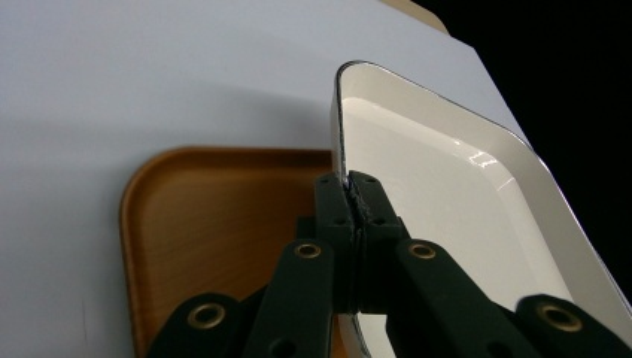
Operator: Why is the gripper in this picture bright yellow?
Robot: It isn't yellow; the gripper is black or very dark.
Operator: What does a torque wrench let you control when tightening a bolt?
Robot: How much twisting force is applied
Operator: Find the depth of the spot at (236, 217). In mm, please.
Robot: 163
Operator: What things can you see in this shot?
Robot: I can see a dark gripper, a brown tray with rounded corners, a white tray with a dark rim, and a pale surface beneath them.
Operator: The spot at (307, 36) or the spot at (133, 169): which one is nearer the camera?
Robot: spot at (133, 169)
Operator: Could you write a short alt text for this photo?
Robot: A black robotic gripper reaches over a brown wood-look tray and a white tray with a dark rim on a pale surface.
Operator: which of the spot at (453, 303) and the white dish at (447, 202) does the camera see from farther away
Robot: white dish at (447, 202)
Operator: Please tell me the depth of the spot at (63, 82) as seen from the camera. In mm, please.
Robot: 146
